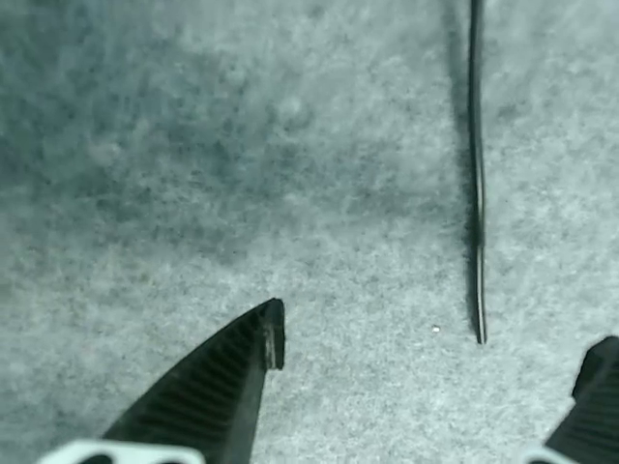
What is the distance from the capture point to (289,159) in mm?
128

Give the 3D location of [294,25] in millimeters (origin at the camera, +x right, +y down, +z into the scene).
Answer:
(-7, -56, 118)

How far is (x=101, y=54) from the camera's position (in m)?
0.118

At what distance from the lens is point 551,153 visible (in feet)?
0.433

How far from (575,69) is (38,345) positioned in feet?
0.612

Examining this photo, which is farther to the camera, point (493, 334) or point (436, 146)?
point (493, 334)

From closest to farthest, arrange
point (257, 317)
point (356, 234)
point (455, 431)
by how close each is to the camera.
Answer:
point (257, 317) < point (356, 234) < point (455, 431)

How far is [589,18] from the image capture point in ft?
0.400

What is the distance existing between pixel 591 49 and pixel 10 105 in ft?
0.538

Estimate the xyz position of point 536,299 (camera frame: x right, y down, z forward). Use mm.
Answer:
(73, 22, 148)

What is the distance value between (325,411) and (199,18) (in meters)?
0.132

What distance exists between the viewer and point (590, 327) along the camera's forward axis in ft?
0.501

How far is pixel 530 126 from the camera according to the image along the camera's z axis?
0.424ft

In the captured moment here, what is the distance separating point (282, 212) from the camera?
0.133 metres

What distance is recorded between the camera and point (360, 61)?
4.78 inches

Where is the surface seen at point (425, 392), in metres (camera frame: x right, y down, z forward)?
(0.037, 0.057, 0.157)

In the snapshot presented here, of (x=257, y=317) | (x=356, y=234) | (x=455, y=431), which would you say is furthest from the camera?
(x=455, y=431)

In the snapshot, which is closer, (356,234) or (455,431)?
(356,234)

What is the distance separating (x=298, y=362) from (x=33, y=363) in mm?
88

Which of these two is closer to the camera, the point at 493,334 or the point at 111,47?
the point at 111,47

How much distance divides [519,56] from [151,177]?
111 millimetres

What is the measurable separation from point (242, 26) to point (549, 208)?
0.349ft

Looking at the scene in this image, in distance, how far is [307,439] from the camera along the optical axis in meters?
0.159
